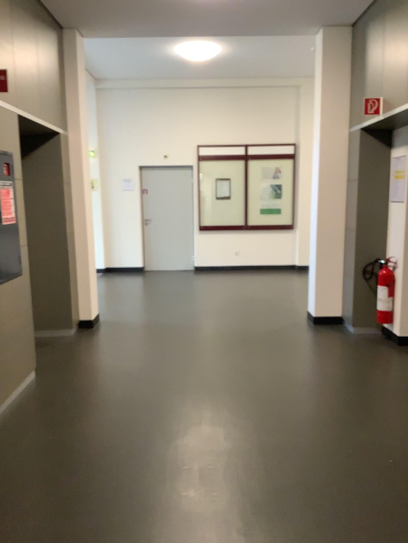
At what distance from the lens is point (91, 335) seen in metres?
4.78

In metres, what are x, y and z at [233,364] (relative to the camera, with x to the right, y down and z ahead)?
(0.25, 0.82, 3.93)

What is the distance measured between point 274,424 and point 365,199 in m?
2.64

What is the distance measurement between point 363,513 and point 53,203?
12.5 ft

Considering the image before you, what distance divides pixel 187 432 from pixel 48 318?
93.8 inches

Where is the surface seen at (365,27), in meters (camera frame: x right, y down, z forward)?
(1.49, -2.25, 4.24)

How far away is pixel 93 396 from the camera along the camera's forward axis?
3336 millimetres

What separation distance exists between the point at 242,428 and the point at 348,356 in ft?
5.42

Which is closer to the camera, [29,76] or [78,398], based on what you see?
[78,398]

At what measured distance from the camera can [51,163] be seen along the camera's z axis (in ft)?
15.0

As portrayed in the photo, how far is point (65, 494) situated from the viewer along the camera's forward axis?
7.40 ft

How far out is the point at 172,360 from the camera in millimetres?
4043

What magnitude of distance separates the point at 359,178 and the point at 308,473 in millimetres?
3076

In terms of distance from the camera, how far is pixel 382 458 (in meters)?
2.53

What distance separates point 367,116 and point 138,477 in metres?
3.47

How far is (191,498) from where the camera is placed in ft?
7.27

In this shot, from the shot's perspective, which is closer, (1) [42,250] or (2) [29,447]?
(2) [29,447]

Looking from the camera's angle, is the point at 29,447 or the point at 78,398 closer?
the point at 29,447

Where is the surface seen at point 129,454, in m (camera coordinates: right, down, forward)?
(-0.43, 1.04, 2.59)

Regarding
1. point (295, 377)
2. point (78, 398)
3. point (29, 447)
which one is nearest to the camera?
point (29, 447)

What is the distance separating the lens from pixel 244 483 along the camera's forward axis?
2322 mm

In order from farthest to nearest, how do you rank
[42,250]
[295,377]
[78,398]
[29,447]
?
[42,250] → [295,377] → [78,398] → [29,447]

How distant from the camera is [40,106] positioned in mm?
4023
